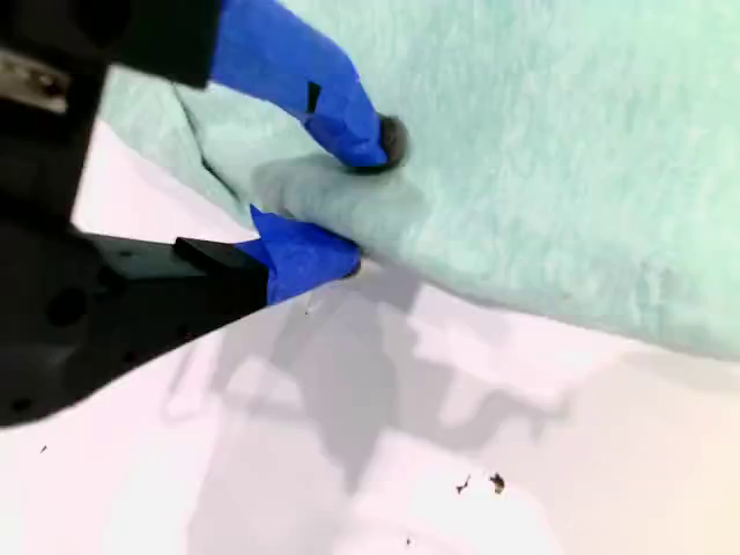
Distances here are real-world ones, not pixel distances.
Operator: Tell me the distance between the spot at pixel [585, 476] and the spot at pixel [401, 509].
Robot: ~2.6 cm
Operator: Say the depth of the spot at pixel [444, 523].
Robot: ~6.1 cm
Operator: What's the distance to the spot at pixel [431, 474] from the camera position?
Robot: ~6.4 cm
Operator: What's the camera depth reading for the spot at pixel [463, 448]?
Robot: ~6.2 cm
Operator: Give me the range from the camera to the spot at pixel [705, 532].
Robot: ~4.6 cm
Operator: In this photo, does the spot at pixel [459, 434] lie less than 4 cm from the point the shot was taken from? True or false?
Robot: False
